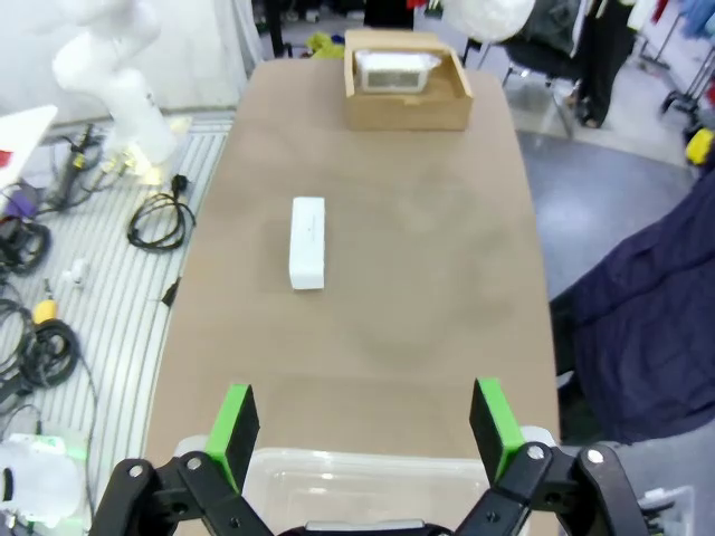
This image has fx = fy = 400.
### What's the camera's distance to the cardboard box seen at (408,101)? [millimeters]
711

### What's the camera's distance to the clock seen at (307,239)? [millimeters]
574

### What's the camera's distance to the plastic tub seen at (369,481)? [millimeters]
490

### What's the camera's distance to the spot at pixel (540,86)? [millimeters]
2300

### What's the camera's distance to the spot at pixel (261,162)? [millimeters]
736

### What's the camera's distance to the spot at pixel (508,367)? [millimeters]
561

